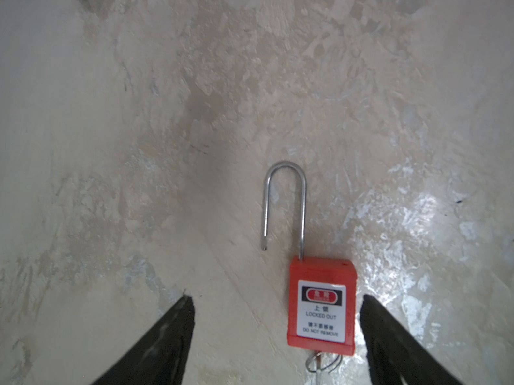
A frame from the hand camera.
side-to-side offset of the big red padlock from fingertips Answer: Right by 28 mm
